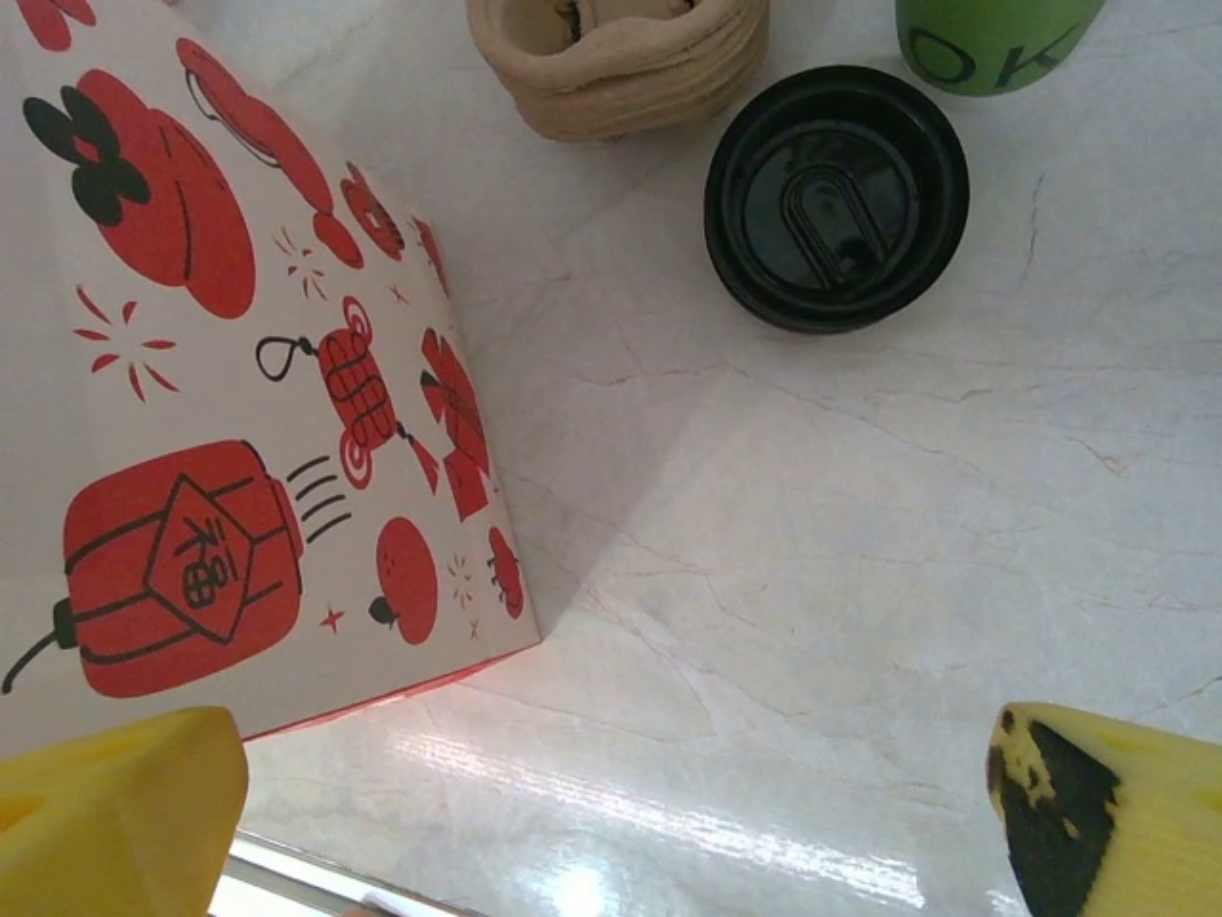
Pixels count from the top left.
The distance from the camera to the loose black lid at pixel (x=837, y=197) is 11.0 inches.
The width of the loose black lid at pixel (x=837, y=197) is 3.6 inches.
